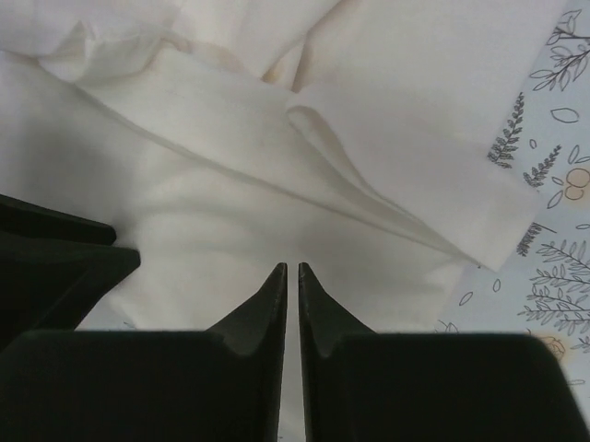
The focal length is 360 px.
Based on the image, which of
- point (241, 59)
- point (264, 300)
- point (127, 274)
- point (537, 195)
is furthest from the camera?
point (127, 274)

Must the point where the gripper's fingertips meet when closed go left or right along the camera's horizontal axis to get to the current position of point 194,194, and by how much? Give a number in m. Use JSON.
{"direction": "left", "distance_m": 0.049}

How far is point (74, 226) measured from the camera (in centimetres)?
18.8

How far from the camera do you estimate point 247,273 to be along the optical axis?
0.621ft

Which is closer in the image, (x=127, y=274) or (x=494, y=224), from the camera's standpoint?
(x=494, y=224)

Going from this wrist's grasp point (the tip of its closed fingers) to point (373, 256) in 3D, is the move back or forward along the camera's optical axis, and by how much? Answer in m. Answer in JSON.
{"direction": "forward", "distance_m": 0.022}

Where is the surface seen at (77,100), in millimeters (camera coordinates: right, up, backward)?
(-114, 65, -188)

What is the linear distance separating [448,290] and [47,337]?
0.559ft

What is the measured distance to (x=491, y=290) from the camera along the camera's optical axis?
0.561 ft

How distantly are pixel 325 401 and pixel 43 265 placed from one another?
0.146 meters

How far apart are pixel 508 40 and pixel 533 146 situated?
0.147ft

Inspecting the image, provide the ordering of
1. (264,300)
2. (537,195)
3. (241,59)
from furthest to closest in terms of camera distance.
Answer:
(241,59), (537,195), (264,300)

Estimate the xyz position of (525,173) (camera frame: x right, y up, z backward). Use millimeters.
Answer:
(99, 22, -155)

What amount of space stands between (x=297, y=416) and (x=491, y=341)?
209 mm

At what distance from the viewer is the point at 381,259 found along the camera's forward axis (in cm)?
17.1

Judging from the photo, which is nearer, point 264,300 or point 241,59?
point 264,300

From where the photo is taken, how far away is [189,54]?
0.514ft

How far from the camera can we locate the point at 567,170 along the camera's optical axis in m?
0.151

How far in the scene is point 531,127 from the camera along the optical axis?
15.0cm

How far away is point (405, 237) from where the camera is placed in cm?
16.4

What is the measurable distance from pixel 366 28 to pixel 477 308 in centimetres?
14.1

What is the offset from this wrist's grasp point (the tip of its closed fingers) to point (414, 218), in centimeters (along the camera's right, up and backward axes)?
(4.9, 2.2, 0.3)

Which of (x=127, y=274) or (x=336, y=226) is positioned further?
(x=127, y=274)

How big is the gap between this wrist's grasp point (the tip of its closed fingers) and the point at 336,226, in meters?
0.035

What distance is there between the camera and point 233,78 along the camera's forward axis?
0.153m

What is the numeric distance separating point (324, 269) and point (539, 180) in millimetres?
103

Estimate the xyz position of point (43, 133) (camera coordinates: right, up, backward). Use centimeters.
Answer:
(-14.0, 5.1, -20.0)
